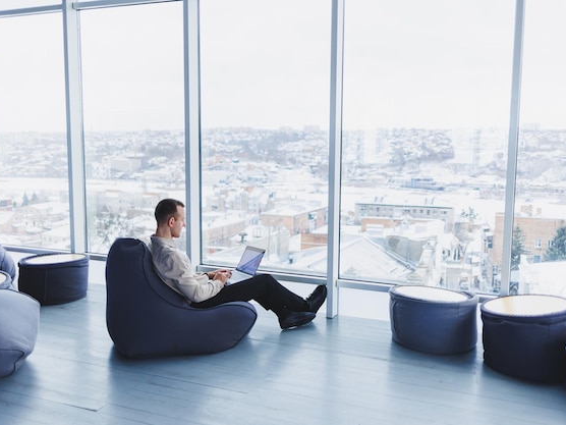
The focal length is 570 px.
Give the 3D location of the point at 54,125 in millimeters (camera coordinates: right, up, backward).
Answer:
(-2444, 925, -6110)

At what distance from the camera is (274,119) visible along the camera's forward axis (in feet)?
16.9

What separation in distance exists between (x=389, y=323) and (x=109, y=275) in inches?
88.5

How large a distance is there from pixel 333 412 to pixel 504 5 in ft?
10.3

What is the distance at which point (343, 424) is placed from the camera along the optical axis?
296 cm

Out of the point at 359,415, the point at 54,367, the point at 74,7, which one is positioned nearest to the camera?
the point at 359,415

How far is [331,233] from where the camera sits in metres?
4.75

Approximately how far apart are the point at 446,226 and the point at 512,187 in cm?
59

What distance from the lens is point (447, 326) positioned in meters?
3.92

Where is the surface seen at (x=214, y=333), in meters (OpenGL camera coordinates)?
(-0.46, -0.81, -3.86)

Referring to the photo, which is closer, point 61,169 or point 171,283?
point 171,283

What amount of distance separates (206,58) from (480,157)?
2.61 m

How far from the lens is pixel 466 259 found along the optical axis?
454cm

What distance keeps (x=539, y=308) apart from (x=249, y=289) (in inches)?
76.4

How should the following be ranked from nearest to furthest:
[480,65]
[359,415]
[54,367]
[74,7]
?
[359,415], [54,367], [480,65], [74,7]

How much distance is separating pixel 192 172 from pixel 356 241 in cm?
166

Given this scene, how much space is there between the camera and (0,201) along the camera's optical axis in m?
6.60

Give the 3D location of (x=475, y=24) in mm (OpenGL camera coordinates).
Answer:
(1452, 1410, -4352)

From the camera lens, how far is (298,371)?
144 inches

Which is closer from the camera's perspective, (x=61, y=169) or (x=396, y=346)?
(x=396, y=346)

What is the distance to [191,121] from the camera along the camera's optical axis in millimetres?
5307

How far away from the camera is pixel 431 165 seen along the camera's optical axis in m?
4.59

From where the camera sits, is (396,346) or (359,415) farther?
(396,346)
